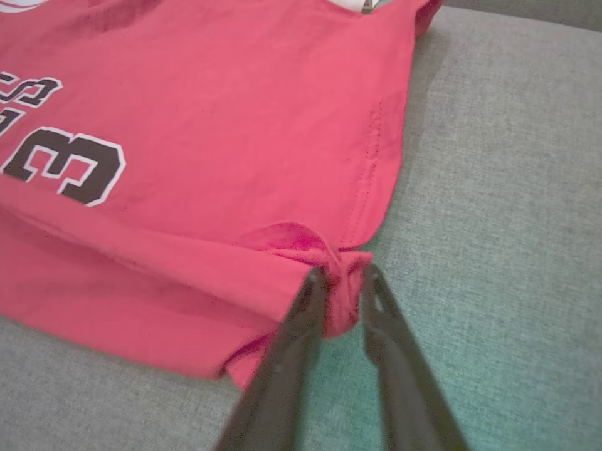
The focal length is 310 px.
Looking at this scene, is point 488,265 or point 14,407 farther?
point 14,407

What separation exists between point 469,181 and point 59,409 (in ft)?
0.707

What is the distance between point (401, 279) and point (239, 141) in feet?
0.358

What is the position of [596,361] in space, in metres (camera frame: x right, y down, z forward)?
(0.115, 0.053, 0.101)

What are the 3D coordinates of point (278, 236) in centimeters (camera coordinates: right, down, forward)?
(-0.9, 0.5, 13.2)

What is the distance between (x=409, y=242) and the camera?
0.132 m

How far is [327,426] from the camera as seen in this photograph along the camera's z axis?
11.5cm

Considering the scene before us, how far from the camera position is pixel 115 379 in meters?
0.140

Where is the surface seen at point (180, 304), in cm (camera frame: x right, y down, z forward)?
(-5.2, 3.5, 13.8)

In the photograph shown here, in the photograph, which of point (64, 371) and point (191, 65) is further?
point (191, 65)

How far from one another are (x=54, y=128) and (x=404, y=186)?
0.669 ft

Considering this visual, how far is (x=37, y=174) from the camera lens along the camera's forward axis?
18.9cm

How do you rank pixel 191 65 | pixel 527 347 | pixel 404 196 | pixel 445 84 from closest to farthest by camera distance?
pixel 527 347 → pixel 404 196 → pixel 445 84 → pixel 191 65

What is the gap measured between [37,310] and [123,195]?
66 mm

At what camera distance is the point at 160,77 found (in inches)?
7.99

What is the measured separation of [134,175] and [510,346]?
196 mm

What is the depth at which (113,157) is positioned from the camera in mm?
181

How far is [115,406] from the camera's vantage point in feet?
0.448

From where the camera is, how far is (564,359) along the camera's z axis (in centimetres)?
10.4

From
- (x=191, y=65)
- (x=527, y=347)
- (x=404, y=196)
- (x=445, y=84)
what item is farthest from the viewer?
(x=191, y=65)

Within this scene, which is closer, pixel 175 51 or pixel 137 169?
pixel 137 169

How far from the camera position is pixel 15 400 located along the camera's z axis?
0.491ft
